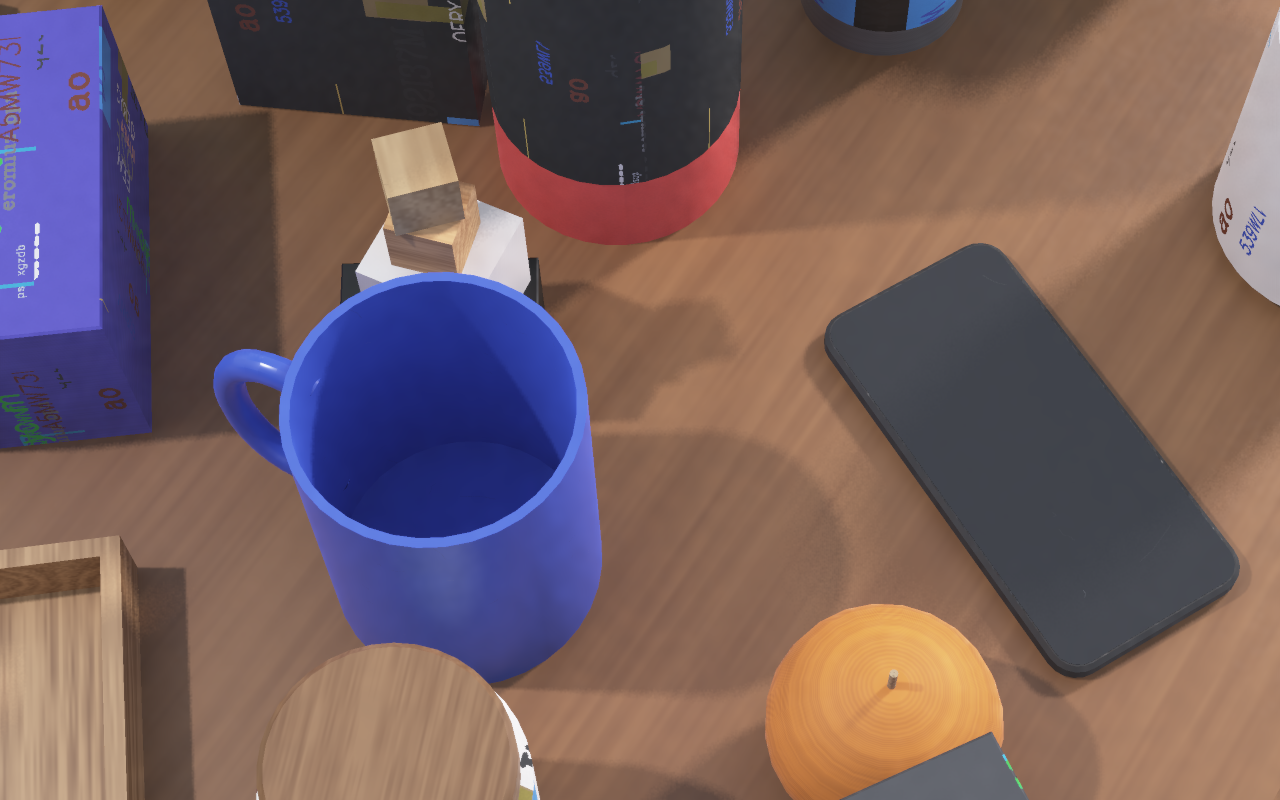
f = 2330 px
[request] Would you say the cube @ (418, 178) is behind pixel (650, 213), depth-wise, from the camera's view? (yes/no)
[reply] No.
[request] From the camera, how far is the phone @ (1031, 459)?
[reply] 78.1 cm.
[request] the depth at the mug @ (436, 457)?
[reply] 79.1 cm.
